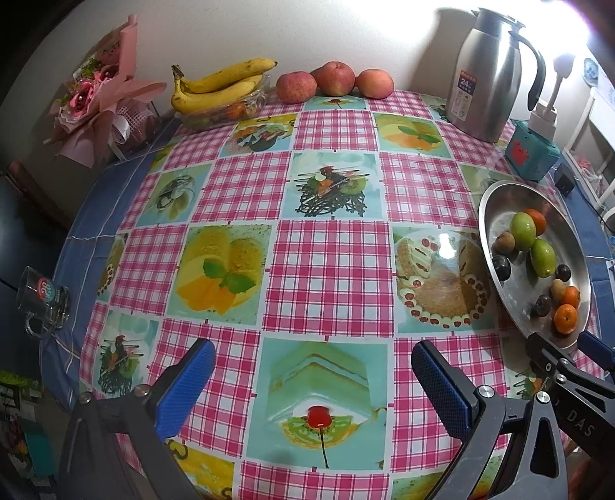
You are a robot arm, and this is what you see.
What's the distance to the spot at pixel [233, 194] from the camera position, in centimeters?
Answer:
29.3 centimeters
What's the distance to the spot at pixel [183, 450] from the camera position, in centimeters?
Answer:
16.1 centimeters
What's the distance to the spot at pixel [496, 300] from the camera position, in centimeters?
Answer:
20.0 centimeters
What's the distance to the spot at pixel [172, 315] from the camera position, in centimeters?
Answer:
23.3 centimeters
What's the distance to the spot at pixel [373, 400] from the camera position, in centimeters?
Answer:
17.6 centimeters
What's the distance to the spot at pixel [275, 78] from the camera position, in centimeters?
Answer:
39.2 centimeters
